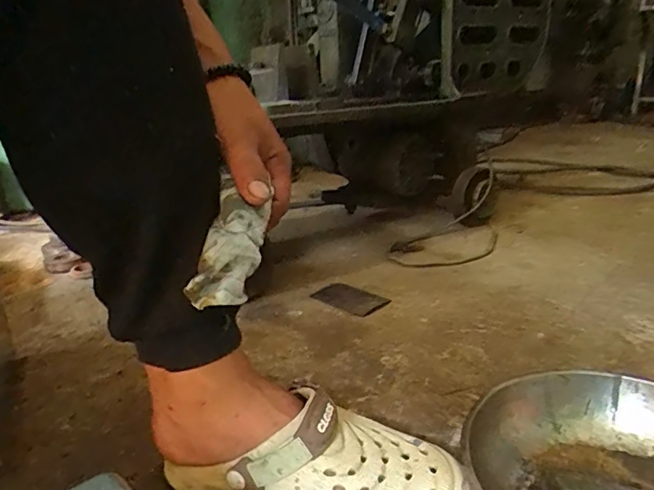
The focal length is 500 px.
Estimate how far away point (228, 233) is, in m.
0.325
